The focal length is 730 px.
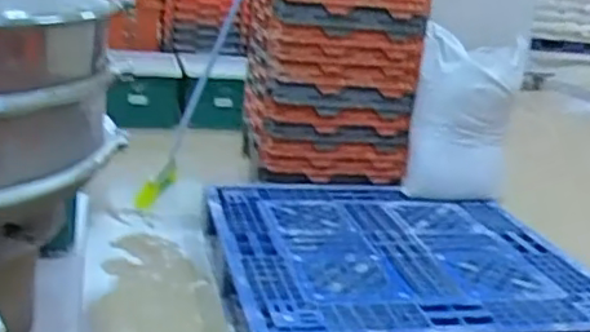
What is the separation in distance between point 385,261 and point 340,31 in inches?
39.07

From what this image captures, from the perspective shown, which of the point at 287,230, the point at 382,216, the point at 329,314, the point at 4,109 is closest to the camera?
the point at 4,109

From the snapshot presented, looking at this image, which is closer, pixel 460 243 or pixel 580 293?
pixel 580 293

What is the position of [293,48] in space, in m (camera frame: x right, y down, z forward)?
(-0.004, -0.463, 2.854)

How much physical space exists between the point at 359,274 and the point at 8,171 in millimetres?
1311

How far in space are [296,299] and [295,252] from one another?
32.3 cm

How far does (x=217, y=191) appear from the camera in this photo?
2.841 m

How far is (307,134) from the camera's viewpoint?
2.975m

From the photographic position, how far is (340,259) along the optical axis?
7.745ft

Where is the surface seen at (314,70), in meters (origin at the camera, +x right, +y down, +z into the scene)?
(0.079, -0.387, 2.939)

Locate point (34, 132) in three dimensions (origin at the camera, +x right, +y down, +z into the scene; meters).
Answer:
(-0.424, -0.055, 1.188)

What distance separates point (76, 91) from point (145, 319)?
1.113m

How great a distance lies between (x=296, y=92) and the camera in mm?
2950

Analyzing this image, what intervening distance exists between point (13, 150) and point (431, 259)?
62.76 inches

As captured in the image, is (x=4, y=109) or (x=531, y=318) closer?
(x=4, y=109)

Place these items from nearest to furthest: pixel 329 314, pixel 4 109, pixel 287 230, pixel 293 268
1. pixel 4 109
2. pixel 329 314
3. pixel 293 268
4. pixel 287 230

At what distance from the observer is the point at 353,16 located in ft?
9.479

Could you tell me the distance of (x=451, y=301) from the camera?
7.060 feet

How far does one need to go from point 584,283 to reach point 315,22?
4.389ft

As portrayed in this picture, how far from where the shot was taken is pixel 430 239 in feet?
8.626

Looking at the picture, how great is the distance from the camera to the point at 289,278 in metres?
2.177

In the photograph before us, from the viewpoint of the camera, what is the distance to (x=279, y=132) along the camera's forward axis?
2.955 m

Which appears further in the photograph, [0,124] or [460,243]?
[460,243]
